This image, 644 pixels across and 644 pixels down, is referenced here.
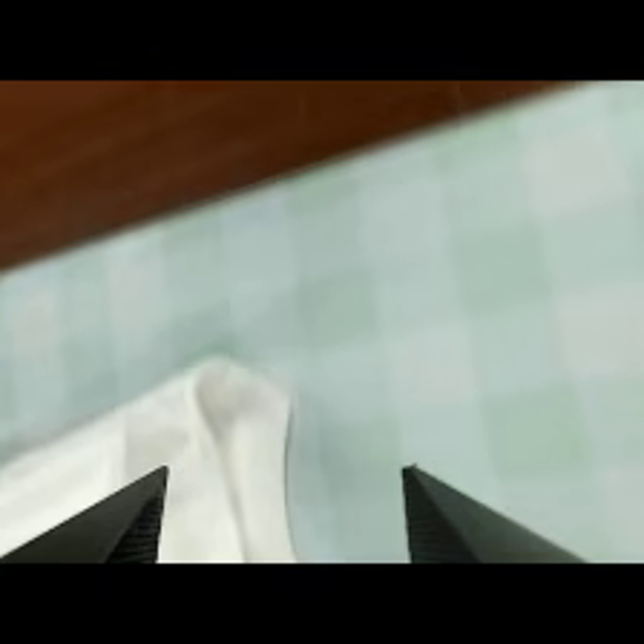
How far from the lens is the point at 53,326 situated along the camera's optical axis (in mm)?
412

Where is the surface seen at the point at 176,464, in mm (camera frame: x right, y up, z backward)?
(-58, -60, -370)

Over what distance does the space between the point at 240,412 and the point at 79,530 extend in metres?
0.212

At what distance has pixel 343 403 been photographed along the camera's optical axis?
33.2cm

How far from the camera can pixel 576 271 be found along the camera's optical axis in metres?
0.294

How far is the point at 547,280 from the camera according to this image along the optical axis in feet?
0.980

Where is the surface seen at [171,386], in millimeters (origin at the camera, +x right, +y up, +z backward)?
(-61, -16, -374)

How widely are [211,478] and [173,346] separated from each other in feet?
0.256

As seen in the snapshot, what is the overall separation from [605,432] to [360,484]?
0.112 m

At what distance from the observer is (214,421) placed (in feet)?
1.187

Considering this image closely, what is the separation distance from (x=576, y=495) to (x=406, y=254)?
0.135 meters

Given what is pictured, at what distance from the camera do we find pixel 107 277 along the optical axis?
15.68 inches

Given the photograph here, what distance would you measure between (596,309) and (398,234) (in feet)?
0.322

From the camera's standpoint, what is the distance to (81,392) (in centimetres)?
40.0

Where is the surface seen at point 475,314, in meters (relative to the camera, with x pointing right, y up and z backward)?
(0.092, 0.020, -0.310)

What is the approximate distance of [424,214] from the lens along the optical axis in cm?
32.6

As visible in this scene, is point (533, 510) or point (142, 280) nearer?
point (533, 510)

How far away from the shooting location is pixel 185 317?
0.375 m

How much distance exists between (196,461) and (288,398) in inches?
2.56

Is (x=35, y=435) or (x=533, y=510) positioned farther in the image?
(x=35, y=435)
